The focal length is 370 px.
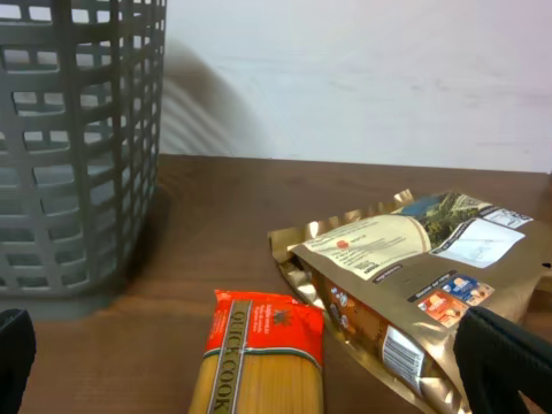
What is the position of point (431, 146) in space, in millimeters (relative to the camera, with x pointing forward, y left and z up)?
(644, -261, 102)

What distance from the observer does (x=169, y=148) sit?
0.617 meters

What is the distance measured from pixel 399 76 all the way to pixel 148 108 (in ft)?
1.344

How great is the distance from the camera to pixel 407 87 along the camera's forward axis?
0.589 m

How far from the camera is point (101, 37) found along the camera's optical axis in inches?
7.91

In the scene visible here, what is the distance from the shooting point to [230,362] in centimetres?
25.1

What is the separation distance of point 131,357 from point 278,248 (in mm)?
163

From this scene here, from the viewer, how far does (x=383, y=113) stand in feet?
1.995

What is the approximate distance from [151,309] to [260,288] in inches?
4.08

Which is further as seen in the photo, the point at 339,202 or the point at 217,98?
the point at 217,98

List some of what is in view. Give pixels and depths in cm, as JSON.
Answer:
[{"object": "gold foil pouch", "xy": [428, 282], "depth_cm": 27.1}, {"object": "orange spaghetti packet", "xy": [262, 357], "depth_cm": 25.5}]

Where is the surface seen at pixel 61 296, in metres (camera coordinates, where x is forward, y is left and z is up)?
(0.278, 0.166, -0.069)

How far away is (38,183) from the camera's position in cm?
22.4

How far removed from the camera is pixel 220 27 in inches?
20.65

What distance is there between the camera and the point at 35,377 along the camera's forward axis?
257 mm

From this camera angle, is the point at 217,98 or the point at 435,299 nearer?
the point at 435,299

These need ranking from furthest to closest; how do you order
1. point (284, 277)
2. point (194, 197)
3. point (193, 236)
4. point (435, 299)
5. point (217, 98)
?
point (217, 98), point (194, 197), point (193, 236), point (284, 277), point (435, 299)
